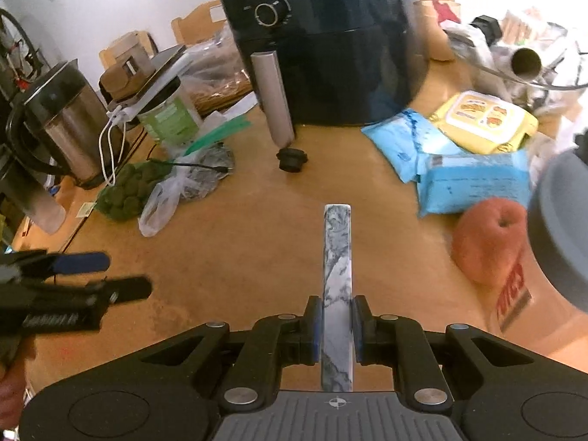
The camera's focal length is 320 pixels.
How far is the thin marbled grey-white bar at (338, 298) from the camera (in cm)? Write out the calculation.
True size ~ 1.1 cm
Opposite edges: (323, 298), (351, 298)
Size in pixels = 351 - 323 = 28 px
Distance = focal length * true size / size in pixels = 320 * 1.1 / 28 = 12.6 cm
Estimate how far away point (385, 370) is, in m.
0.25
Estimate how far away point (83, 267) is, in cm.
21.7
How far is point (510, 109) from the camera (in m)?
0.33
